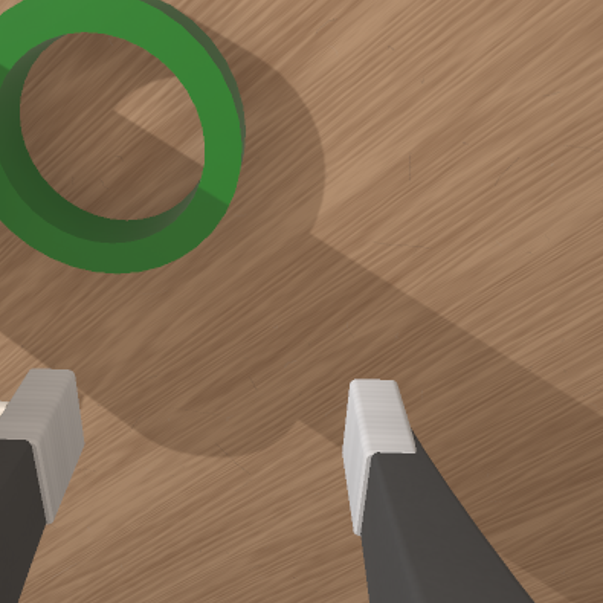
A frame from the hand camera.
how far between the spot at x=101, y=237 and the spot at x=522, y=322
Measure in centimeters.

Roughly 18.7 cm in a straight line.

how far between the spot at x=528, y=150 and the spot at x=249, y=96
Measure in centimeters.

Roughly 11.0 cm in a straight line.

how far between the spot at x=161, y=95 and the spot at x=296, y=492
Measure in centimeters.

Roughly 21.5 cm in a straight line.

